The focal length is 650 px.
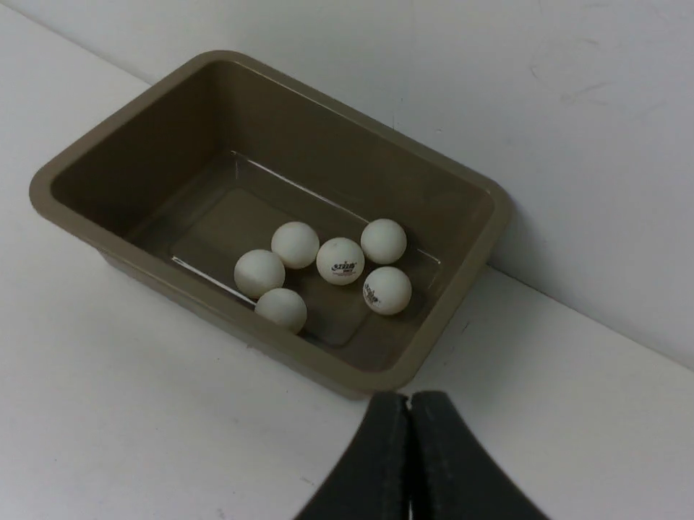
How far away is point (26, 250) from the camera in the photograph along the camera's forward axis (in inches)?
21.52

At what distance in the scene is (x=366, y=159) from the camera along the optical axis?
55.9 cm

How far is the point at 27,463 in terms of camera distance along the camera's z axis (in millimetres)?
442

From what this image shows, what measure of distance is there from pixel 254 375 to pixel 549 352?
0.24 m

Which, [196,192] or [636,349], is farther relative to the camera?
[196,192]

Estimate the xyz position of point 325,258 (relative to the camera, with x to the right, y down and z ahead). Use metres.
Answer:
(-0.017, -0.001, 0.530)

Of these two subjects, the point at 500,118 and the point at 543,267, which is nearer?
the point at 500,118

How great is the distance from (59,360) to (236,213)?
0.618 feet

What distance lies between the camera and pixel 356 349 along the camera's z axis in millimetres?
520

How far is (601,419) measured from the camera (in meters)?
0.51

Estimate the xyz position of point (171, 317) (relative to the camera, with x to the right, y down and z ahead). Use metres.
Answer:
(-0.136, 0.045, 0.522)

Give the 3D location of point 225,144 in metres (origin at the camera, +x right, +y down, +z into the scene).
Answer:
(-0.113, -0.108, 0.627)

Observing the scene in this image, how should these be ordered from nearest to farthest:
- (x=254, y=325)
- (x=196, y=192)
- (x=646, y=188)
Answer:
(x=254, y=325), (x=646, y=188), (x=196, y=192)

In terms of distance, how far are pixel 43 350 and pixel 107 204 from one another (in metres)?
0.12

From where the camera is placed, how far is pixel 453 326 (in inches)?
21.54

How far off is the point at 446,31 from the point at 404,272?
20.5cm

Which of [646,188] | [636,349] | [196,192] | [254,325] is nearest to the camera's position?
[254,325]

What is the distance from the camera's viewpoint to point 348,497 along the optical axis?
8.0 centimetres

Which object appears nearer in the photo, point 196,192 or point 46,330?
point 46,330

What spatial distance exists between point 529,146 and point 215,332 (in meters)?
0.28

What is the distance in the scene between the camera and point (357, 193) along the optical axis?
588 millimetres

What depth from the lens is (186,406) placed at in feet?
1.57

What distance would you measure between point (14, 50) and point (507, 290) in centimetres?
54.9
